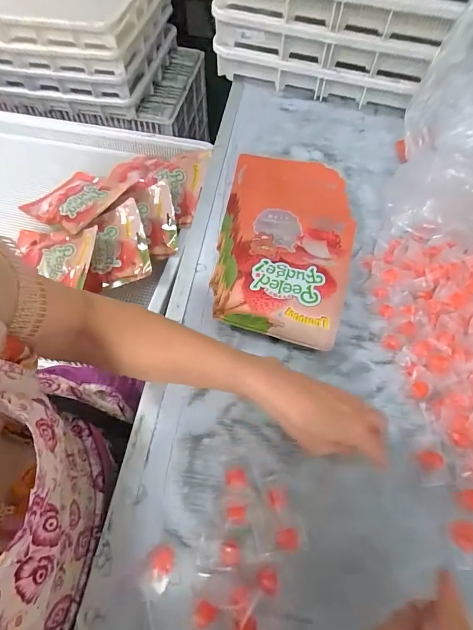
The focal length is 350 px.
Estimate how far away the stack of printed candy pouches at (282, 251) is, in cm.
53.0
